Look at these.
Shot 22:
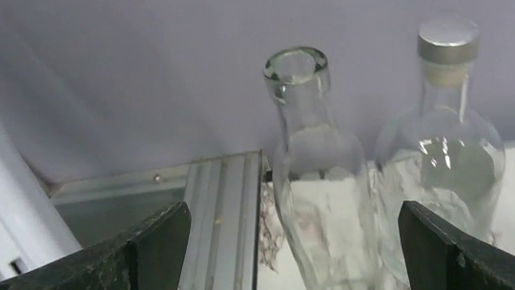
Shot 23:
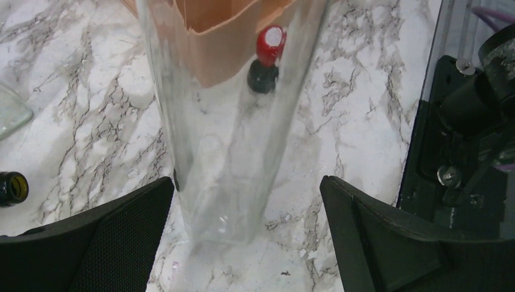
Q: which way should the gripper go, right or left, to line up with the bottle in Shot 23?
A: left
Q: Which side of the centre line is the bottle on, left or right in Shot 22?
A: right
